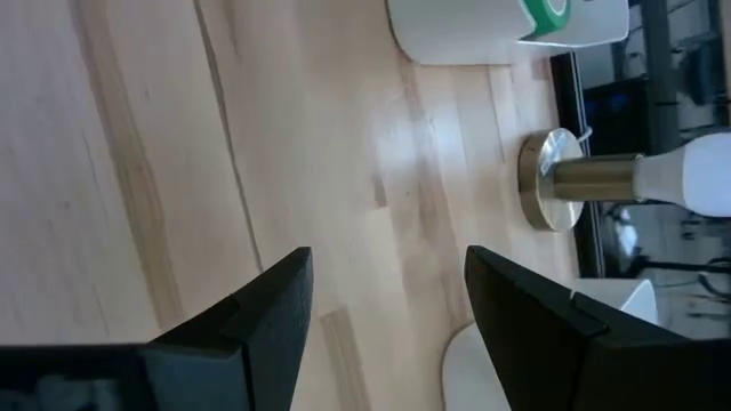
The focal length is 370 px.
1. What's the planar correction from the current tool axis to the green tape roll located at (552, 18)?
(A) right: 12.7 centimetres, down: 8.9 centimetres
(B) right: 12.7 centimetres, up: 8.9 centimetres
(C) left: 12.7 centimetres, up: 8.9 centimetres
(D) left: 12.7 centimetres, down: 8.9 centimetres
(B)
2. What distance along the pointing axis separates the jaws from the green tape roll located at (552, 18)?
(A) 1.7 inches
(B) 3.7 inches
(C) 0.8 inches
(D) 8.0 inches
(D)
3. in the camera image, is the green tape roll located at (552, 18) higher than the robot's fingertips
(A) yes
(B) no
(A)
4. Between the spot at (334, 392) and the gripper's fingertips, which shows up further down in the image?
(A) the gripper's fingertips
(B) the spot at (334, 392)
(B)
